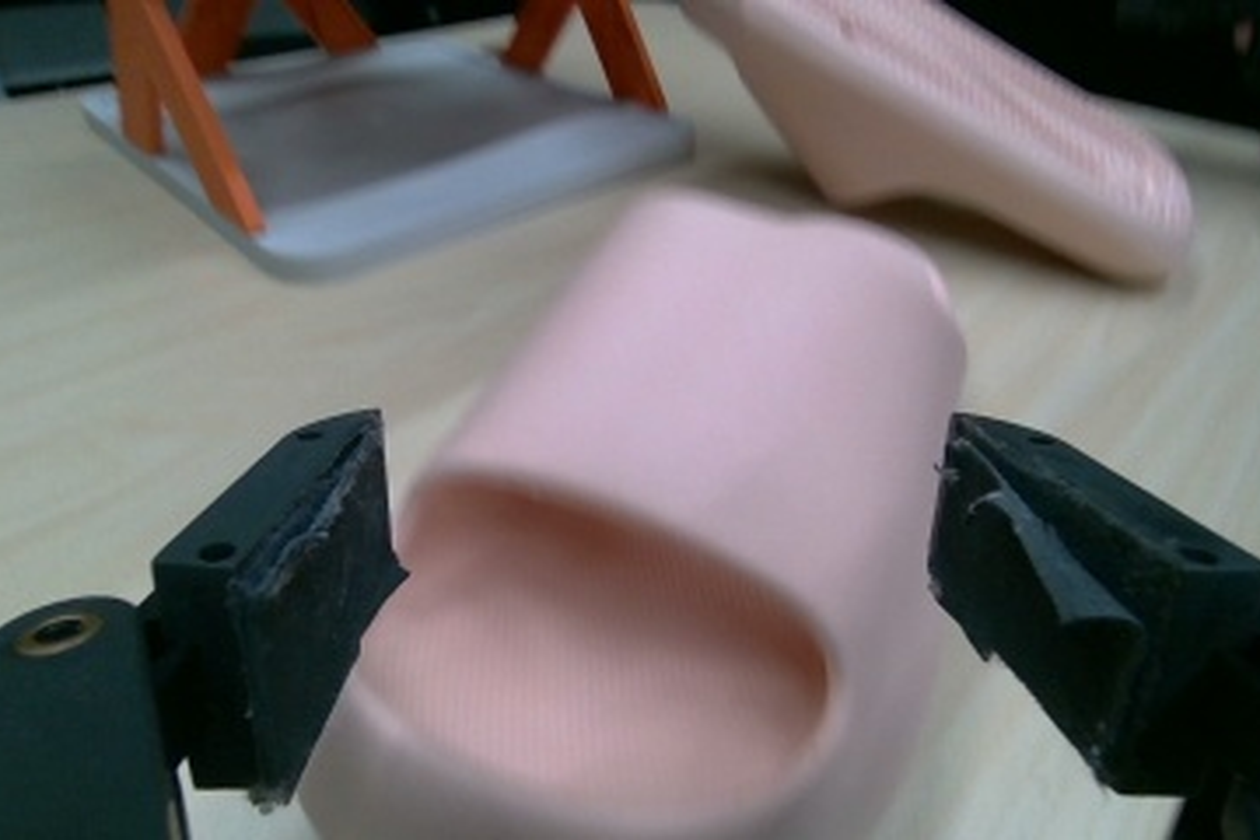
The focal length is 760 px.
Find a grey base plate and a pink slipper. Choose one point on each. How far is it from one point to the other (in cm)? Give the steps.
Grey base plate: at (404, 141), depth ≈ 38.4 cm
Pink slipper: at (915, 113), depth ≈ 30.9 cm
Gap in the image plane ≈ 22.8 cm
Depth gap = 38.4 - 30.9 = 7.5 cm
Straight-line distance = sqrt(gap in the image plane^2 + depth gap^2) = sqrt(22.8^2 + 7.5^2) = 24.0 cm
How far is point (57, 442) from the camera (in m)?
0.217
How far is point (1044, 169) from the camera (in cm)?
30.6
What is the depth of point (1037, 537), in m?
0.079
